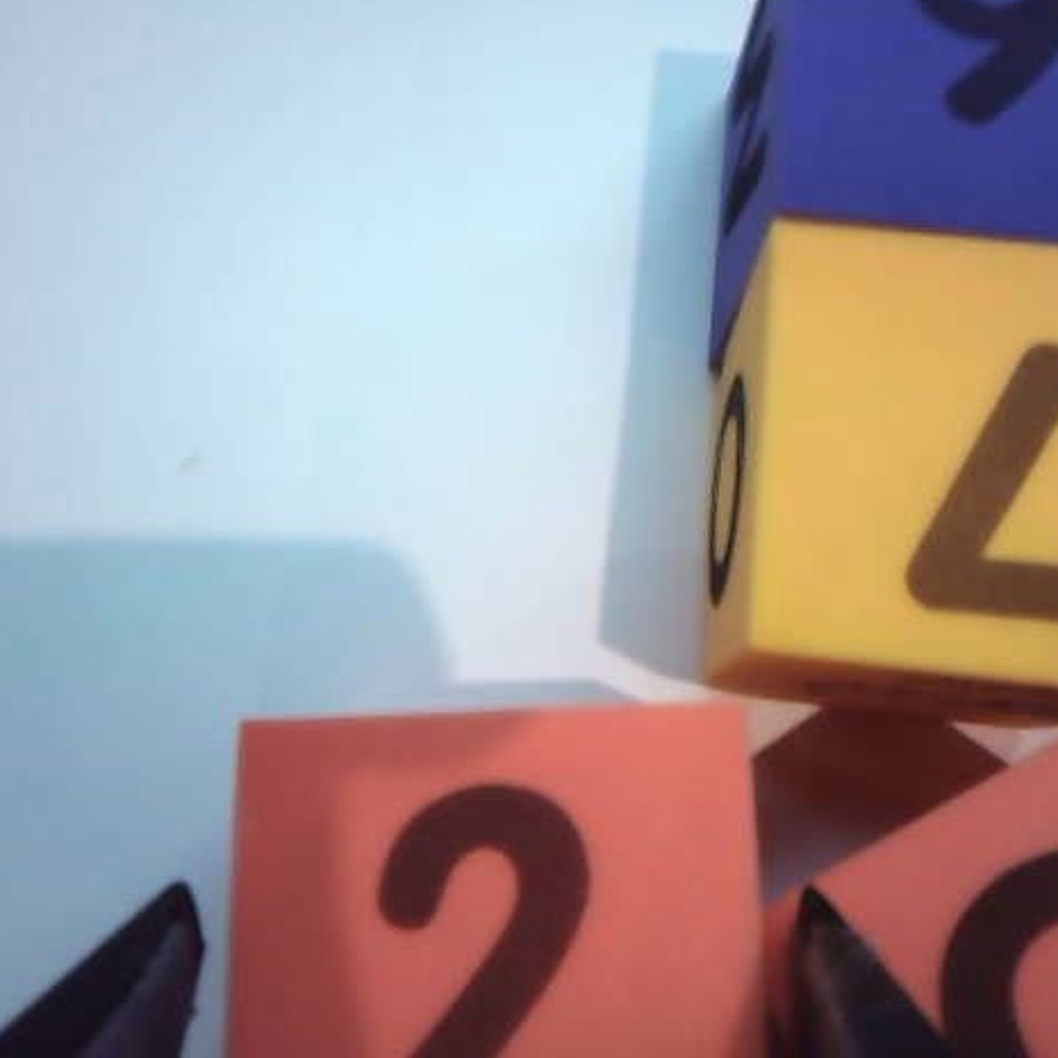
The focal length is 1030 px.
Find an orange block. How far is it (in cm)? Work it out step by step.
Location: (472, 886)
Opposite edges: (235, 880), (756, 880)
Size in pixels = 756 − 235 = 521 px
Real size ≈ 4.7 cm
Distance = focal length × real size ÷ size in pixels = 1030 × 4.7 ÷ 521 = 9.3 cm
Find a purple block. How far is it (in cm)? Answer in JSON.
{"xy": [981, 101], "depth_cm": 11.2}
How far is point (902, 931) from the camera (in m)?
0.094
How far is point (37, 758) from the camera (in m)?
0.142
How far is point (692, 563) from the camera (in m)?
0.153
